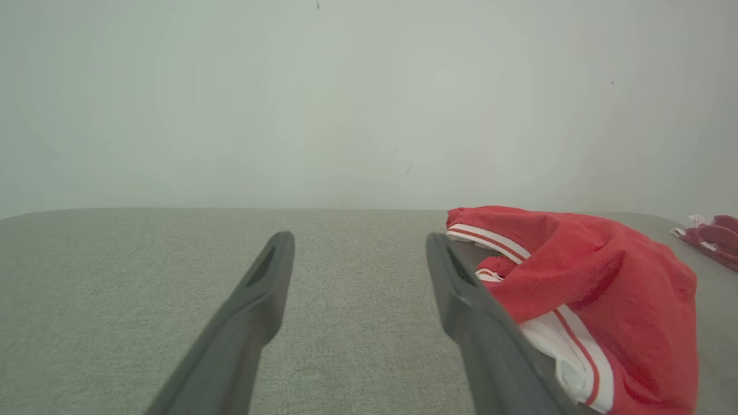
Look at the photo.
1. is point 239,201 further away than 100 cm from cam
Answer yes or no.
No
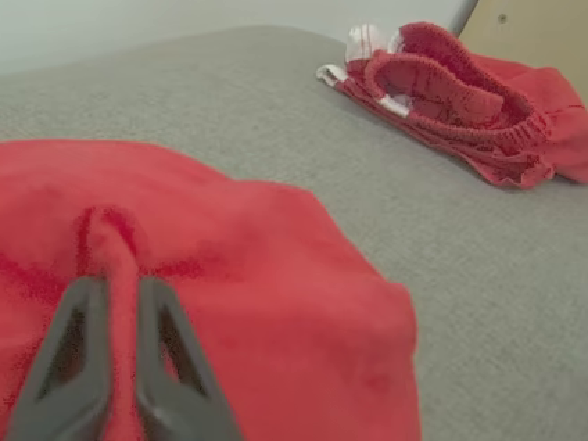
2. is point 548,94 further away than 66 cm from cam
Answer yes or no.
No
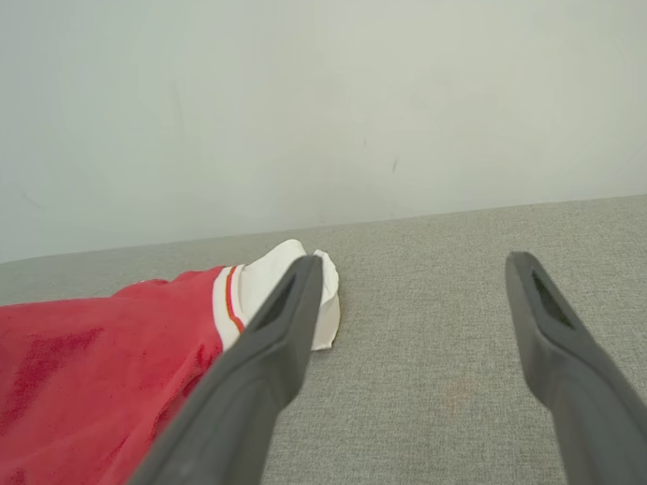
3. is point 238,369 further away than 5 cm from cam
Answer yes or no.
Yes
